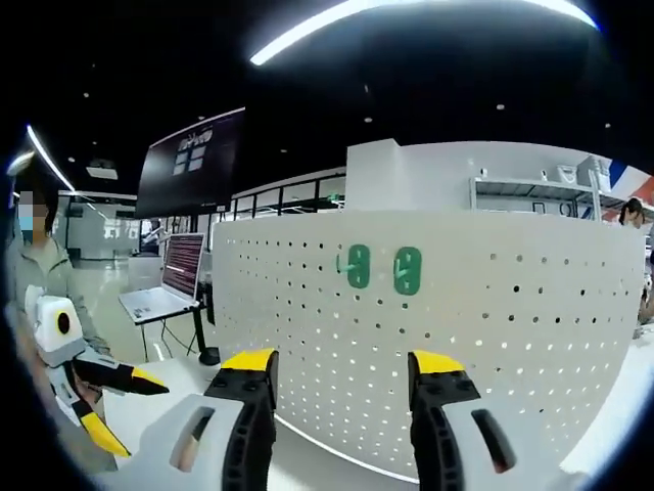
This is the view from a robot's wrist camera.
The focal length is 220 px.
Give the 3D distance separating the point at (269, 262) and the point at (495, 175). 2.72 meters
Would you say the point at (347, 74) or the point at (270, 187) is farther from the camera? the point at (270, 187)
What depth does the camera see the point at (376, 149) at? 2.74 meters
